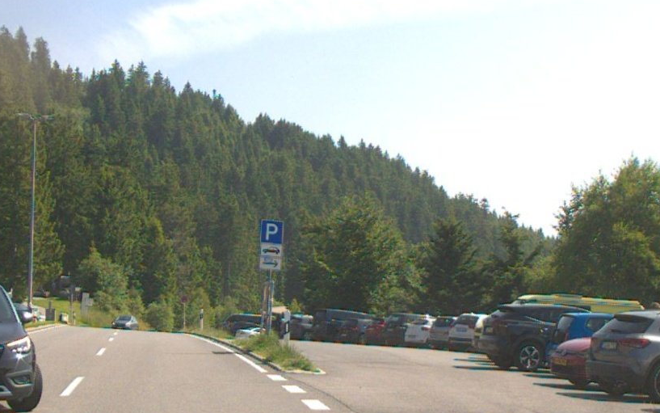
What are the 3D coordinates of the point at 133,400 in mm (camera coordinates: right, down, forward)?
(-2723, 2558, 17857)

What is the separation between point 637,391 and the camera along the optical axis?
24795mm

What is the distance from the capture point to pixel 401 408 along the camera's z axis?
56.8ft

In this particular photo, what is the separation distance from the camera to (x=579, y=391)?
78.3 ft

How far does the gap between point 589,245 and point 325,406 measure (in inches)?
1753

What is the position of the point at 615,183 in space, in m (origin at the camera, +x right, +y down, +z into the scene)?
(12.93, -0.96, 60.66)

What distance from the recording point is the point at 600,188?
198ft

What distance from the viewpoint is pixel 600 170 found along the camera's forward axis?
60925 mm

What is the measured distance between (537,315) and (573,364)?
6.32 metres

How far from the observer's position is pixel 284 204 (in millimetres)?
34646

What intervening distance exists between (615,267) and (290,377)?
37635 mm

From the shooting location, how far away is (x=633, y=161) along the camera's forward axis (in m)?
61.3

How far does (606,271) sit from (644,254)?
1863 mm

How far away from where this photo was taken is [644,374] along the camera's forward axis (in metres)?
22.8

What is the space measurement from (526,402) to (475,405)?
1.64 m

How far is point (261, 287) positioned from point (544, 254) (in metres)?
33.9

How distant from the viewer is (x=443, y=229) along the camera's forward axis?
79.2 m

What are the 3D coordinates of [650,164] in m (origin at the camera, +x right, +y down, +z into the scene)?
(14.65, -1.80, 61.28)
